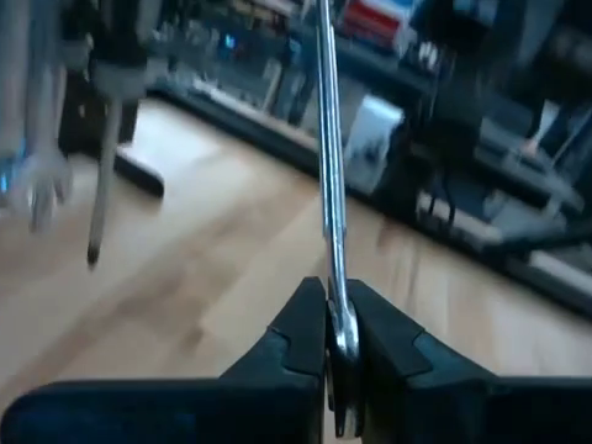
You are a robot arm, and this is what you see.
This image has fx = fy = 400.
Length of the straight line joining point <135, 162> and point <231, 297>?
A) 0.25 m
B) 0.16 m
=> B
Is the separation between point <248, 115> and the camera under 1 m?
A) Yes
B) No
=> A
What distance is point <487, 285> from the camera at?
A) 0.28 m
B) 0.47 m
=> B
